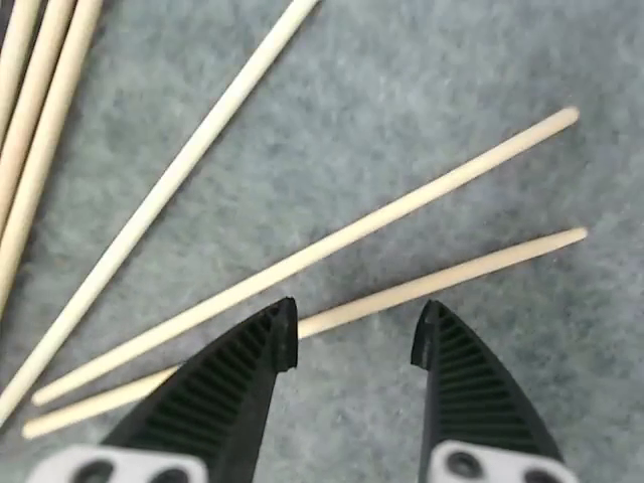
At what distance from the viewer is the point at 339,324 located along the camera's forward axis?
0.160 meters

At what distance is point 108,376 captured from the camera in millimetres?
162

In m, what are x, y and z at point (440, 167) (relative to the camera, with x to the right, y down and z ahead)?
(0.042, -0.025, 0.159)

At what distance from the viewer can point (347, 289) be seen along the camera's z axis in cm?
16.2

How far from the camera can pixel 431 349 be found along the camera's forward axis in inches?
4.39

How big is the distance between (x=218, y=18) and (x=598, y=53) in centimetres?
12.8

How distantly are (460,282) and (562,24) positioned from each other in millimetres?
93

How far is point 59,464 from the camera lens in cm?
7.1

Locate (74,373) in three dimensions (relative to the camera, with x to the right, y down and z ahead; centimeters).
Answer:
(-8.4, 4.7, 16.0)

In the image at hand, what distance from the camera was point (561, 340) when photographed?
0.168 metres

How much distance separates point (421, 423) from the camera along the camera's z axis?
0.167m

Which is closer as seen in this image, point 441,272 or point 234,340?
point 234,340

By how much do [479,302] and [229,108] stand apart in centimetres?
11.0

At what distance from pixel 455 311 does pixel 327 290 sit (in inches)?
1.84

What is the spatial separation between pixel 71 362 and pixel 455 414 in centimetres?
13.4

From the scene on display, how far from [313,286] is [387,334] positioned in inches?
1.25

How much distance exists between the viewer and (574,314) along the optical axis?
168 millimetres

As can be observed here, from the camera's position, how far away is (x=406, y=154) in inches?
6.22

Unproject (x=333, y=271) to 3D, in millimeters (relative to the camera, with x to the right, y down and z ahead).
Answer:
(6, 12, 161)

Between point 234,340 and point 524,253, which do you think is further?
point 524,253
